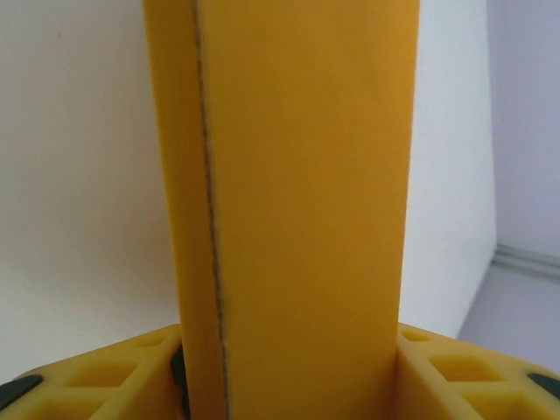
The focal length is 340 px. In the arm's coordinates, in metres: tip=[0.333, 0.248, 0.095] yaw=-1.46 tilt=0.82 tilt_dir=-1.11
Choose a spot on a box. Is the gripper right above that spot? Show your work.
Box: at (297, 201)
Where the gripper would land: (159, 269)
Error right in the picture ≈ -0.016 m (as if seen from straight overhead; perspective puts the point's pixel right of the landing spot)
Error up in the picture ≈ 0.043 m
Picture right, in the arm's axes = (cos(yaw), sin(yaw)) = (cos(-1.46), sin(-1.46)) = (0.111, -0.994)
Picture up, in the arm's axes = (-sin(yaw), cos(yaw)) = (0.994, 0.111)
Move = error right × picture right + error up × picture up = -0.016 × (0.111, -0.994) + 0.043 × (0.994, 0.111) = (0.041, 0.021) m
New position = tip + move = (0.333, 0.248) + (0.041, 0.021) = (0.374, 0.269) m
Length of the move = √(0.041² + 0.021²) = 0.046 m
Lined up (within 0.02 m)? 0.046 ≥ 0.02, so no
